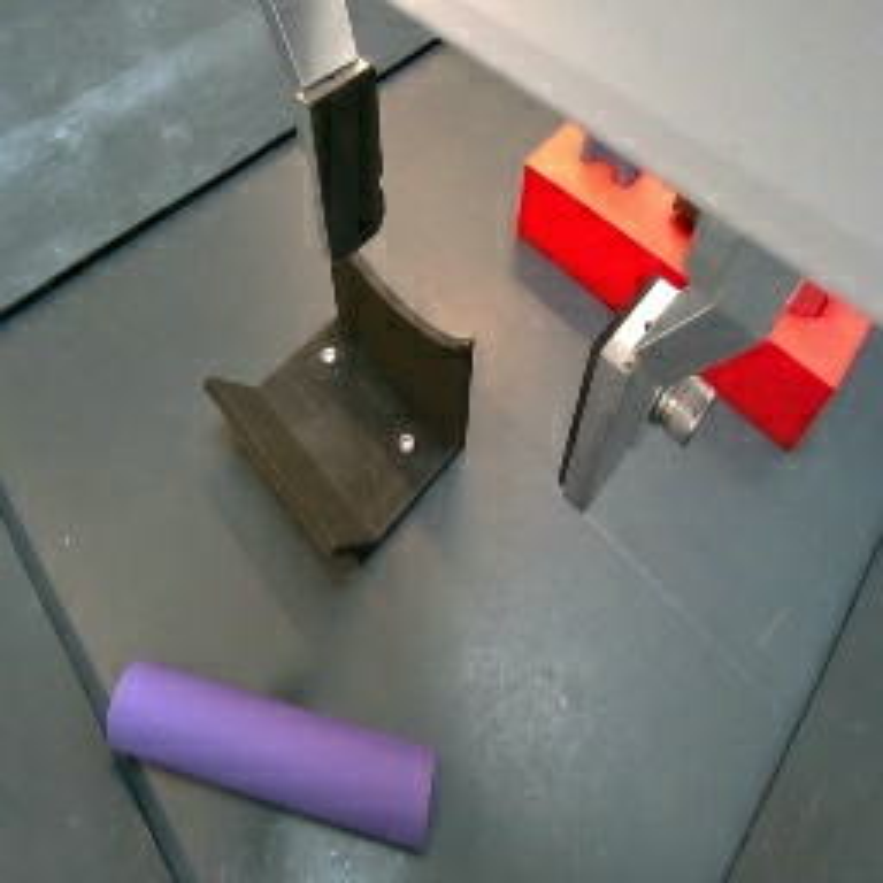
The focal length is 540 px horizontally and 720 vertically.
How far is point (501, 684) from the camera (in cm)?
28.2
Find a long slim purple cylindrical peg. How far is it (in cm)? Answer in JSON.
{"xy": [322, 767], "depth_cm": 23.4}
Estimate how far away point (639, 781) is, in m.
0.262
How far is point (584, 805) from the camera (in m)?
0.258
